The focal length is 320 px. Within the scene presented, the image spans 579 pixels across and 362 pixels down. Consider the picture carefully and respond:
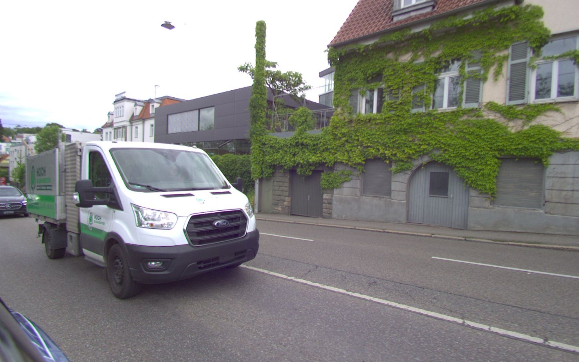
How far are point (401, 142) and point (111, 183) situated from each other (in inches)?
366

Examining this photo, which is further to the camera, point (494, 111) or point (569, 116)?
point (494, 111)

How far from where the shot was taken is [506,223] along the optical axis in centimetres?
926

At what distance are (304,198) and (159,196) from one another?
1014 cm

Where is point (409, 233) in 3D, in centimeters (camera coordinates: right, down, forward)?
(368, 155, 963)

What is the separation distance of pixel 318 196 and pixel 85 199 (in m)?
10.2

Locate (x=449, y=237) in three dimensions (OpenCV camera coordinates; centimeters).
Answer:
(449, 153, 884)

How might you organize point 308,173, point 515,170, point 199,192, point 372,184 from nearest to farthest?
point 199,192 → point 515,170 → point 372,184 → point 308,173

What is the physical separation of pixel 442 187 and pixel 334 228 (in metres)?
3.89

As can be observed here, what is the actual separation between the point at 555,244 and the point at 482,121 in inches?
156

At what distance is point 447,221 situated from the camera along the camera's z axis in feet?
34.6

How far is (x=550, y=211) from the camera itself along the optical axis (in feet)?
28.3

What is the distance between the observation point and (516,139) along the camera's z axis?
29.6ft

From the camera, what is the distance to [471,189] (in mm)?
9935

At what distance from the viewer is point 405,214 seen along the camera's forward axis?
11202mm

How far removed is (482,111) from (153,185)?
954 centimetres

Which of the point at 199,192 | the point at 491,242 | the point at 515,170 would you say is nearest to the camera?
the point at 199,192

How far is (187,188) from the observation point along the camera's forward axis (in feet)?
18.9

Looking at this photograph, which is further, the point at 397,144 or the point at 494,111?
the point at 397,144

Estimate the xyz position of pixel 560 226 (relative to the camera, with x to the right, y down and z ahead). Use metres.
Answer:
(7.28, 1.20, 8.46)

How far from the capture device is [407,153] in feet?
36.4

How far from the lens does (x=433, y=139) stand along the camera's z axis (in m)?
10.5

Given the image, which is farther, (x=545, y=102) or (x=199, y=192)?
(x=545, y=102)
